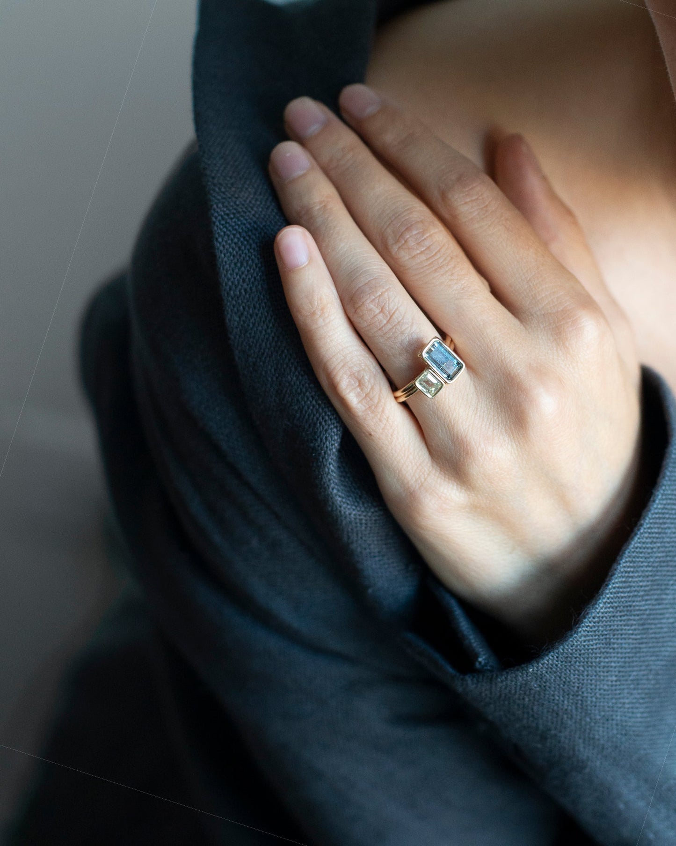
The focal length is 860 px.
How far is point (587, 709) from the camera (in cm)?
25.4
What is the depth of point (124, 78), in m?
0.258
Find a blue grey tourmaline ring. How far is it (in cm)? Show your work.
Pixel: (433, 370)
Endpoints: (402, 402), (454, 344)
Size in pixels = √((454 − 402)² + (402 − 344)²) = 78 px
Actual size ≈ 2.1 cm
Depth = focal length × actual size ÷ size in pixels = 860 × 2.1 ÷ 78 = 23.2 cm
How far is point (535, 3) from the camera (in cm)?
27.7
